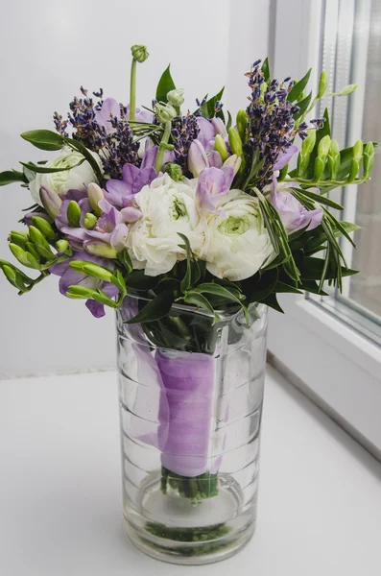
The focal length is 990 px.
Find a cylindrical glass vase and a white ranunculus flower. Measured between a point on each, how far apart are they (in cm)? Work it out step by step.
Cylindrical glass vase: pixel (190, 430), depth ≈ 77.3 cm
White ranunculus flower: pixel (166, 226), depth ≈ 66.9 cm
Difference in the image plane ≈ 15.5 cm
Depth difference = 77.3 - 66.9 = 10.4 cm
Straight-line distance = √(difference in the image plane² + depth difference²) = √(15.5² + 10.4²) = 18.7 cm
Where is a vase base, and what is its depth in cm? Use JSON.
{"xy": [190, 524], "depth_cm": 79.0}
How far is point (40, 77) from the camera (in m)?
1.051
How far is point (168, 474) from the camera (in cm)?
79.5
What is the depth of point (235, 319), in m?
0.759
